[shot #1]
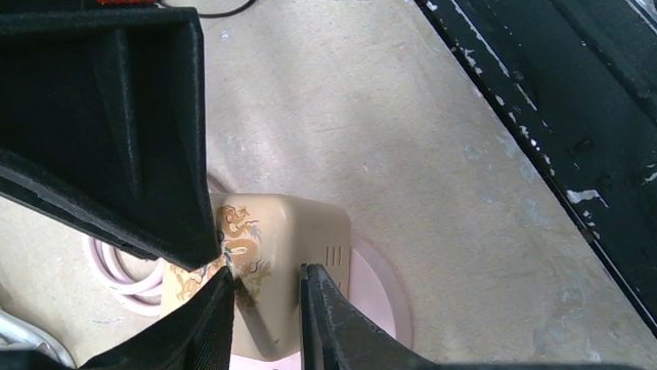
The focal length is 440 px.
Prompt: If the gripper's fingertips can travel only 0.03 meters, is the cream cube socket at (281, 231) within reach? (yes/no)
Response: yes

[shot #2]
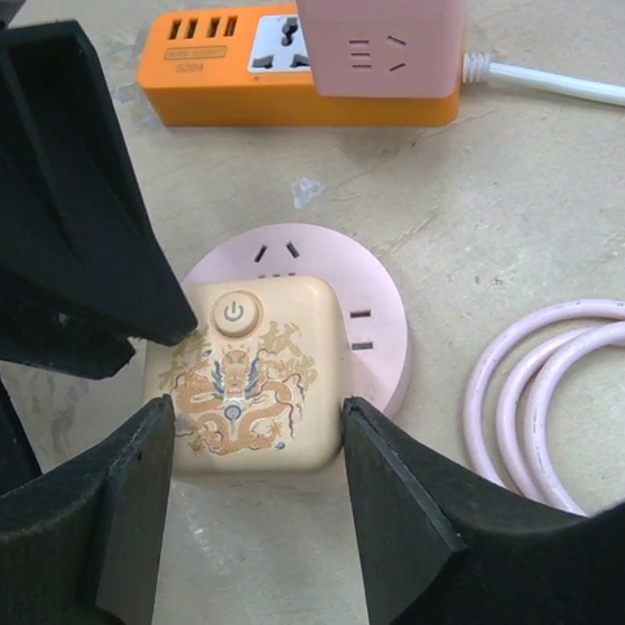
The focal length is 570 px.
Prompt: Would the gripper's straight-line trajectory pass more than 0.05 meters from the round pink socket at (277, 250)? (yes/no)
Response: no

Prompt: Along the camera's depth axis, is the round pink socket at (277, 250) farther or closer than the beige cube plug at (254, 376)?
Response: farther

